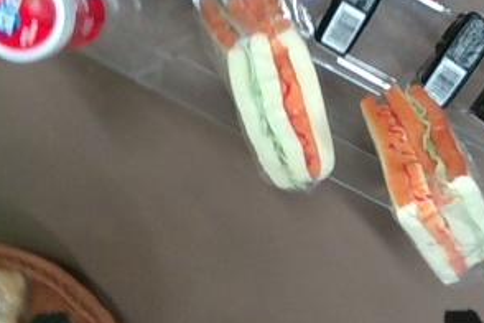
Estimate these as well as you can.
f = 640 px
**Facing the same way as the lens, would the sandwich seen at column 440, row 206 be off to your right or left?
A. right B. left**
A. right

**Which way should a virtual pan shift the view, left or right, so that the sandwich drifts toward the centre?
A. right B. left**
A. right

